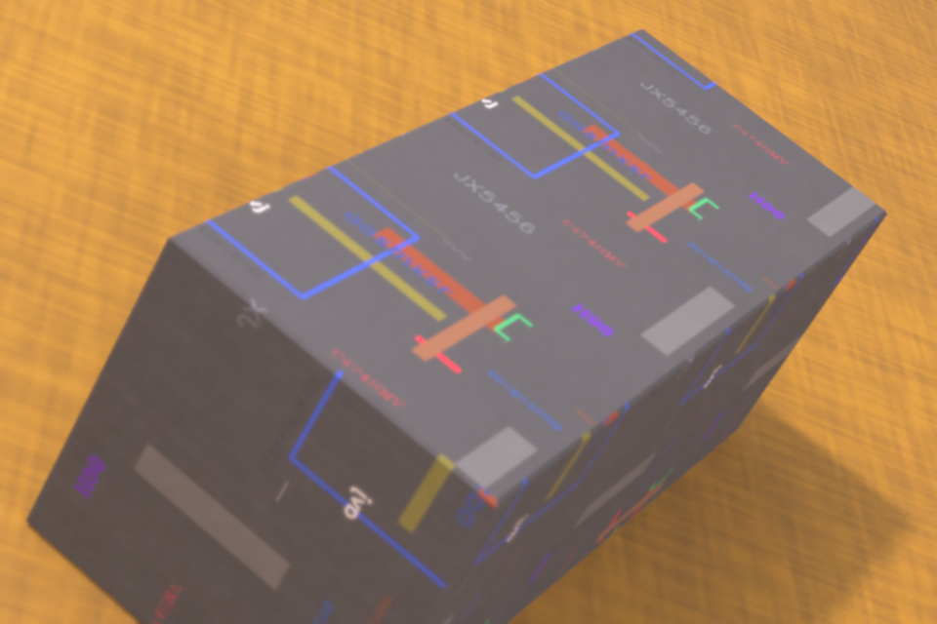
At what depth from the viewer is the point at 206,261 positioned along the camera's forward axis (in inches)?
16.57

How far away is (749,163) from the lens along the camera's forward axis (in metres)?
0.56

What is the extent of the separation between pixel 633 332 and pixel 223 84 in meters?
0.19

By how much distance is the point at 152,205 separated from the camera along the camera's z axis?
1.850ft

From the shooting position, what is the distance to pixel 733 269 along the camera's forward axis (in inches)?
20.10

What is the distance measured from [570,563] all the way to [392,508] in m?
0.11

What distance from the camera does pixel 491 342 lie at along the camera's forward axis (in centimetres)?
44.3

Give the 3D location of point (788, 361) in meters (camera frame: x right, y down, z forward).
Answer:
(0.086, 0.013, 0.648)

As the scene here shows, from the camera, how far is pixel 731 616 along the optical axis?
543 mm

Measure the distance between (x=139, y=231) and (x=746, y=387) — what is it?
14.6cm

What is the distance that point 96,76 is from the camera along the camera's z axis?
1.958ft

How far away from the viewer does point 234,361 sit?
0.42m

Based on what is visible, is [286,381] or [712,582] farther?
[712,582]

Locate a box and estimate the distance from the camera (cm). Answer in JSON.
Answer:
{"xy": [451, 354], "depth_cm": 43.4}

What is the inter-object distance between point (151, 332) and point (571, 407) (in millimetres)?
77

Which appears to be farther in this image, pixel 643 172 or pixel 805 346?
pixel 805 346

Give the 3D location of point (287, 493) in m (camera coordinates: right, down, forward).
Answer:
(-0.032, 0.032, 0.426)

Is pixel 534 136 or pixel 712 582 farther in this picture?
pixel 712 582
